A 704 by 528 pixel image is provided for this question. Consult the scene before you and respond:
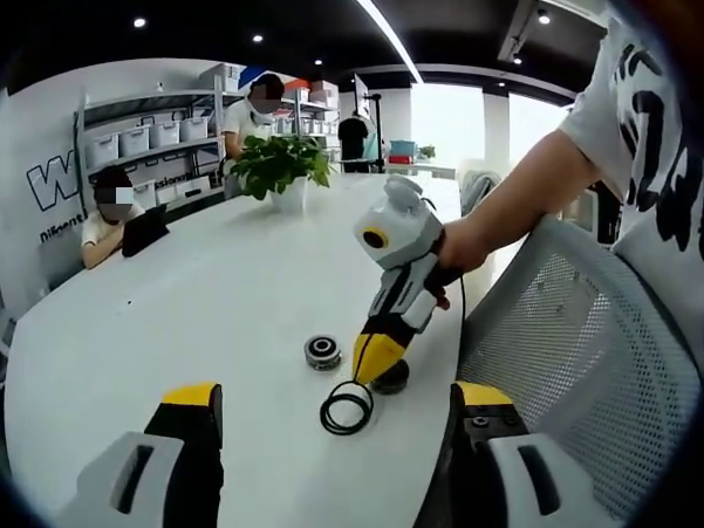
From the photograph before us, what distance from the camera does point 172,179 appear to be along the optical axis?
7.087ft

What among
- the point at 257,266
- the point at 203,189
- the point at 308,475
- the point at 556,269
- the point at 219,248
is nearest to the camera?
the point at 308,475

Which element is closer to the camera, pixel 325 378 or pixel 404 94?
pixel 325 378

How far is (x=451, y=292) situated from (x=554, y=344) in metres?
0.233

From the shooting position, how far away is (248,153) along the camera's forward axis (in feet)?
2.540

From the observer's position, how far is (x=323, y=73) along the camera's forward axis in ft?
12.914

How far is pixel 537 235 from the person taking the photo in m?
0.237

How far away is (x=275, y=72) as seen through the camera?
10.342 feet

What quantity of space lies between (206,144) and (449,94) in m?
4.890

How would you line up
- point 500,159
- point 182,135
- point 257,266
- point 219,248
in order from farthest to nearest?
point 500,159 > point 182,135 > point 219,248 > point 257,266

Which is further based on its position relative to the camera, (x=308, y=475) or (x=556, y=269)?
(x=556, y=269)

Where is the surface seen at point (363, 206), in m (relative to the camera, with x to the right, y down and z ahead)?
(0.043, -0.212, 0.898)

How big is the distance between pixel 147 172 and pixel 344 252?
2.701m

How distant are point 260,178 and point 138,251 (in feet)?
1.704

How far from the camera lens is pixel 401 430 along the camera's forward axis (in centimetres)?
18.9

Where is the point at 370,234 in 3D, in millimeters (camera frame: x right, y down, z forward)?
(18, -29, 241)

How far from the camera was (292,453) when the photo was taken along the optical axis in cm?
16.7

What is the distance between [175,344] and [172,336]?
0.075 feet

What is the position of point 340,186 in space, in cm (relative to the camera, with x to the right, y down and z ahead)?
(-6.3, -42.8, 132.3)

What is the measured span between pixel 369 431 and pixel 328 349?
0.103m

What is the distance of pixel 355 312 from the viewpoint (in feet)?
1.163

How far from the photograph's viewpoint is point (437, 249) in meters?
0.237

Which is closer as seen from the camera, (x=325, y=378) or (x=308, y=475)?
(x=308, y=475)
